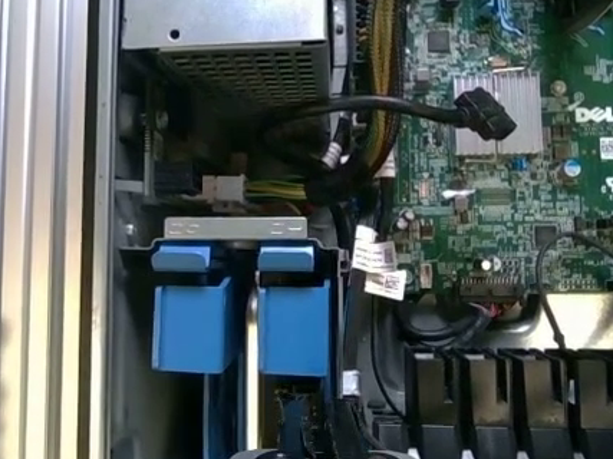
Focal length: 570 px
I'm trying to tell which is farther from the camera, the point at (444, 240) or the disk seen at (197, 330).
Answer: the point at (444, 240)
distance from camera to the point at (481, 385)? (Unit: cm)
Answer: 23.1 cm
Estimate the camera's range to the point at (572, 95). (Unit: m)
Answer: 0.307 m
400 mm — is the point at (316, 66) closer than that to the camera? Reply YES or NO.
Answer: YES
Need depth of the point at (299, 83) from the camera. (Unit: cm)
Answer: 20.5 cm
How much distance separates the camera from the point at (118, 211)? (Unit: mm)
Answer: 175 mm
